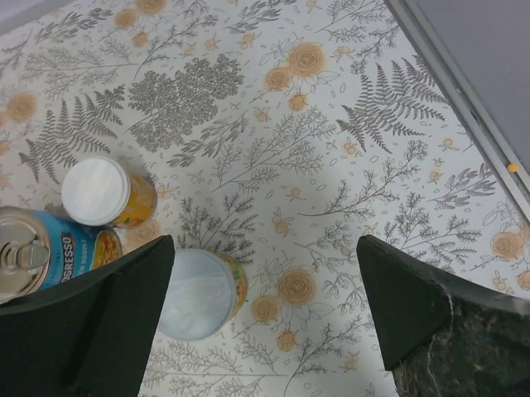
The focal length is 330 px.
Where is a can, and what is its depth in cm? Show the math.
Position in the image: (102, 193)
Edge pixels: (61, 188), (156, 195)
Apparent size = sqrt((156 - 61)^2 + (195 - 188)^2) = 95 px
True size ≈ 9.2 cm
Depth = focal length * true size / apparent size = 330 * 9.2 / 95 = 32.0 cm
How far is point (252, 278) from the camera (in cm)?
35.0
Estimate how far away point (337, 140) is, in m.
0.368
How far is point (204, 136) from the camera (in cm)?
38.2
